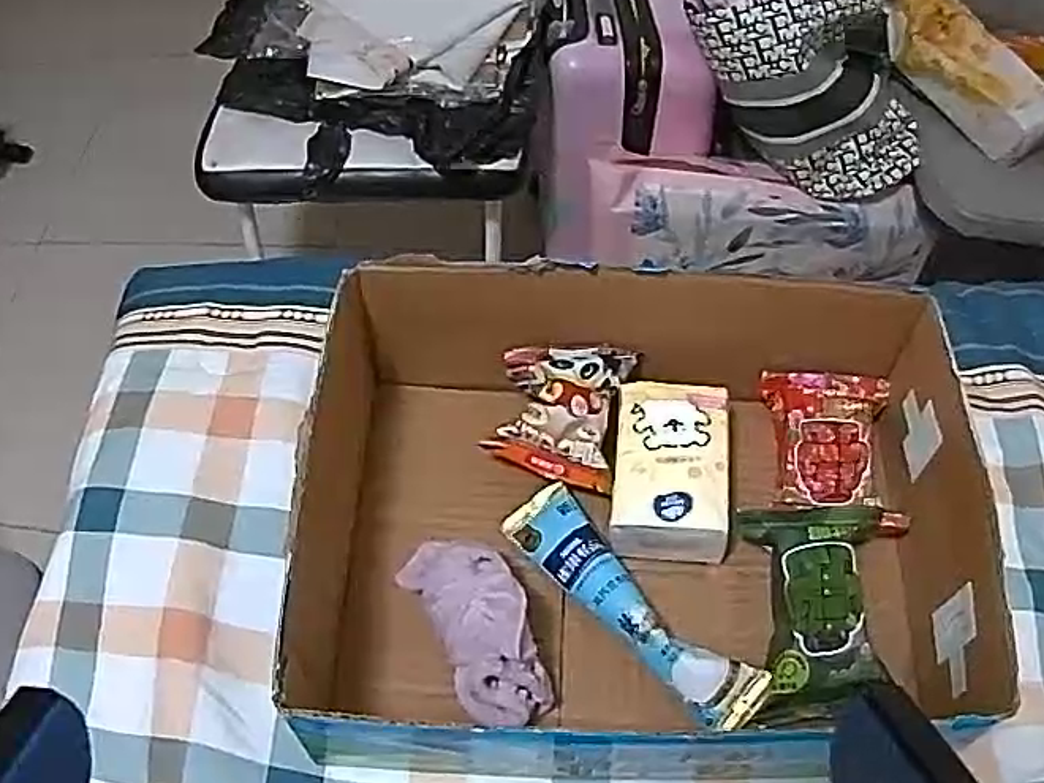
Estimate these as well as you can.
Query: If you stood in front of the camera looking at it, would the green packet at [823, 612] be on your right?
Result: no
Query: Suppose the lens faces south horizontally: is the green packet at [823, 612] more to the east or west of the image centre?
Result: west
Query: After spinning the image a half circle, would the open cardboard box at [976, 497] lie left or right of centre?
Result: left
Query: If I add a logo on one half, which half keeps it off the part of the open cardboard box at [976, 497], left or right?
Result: left
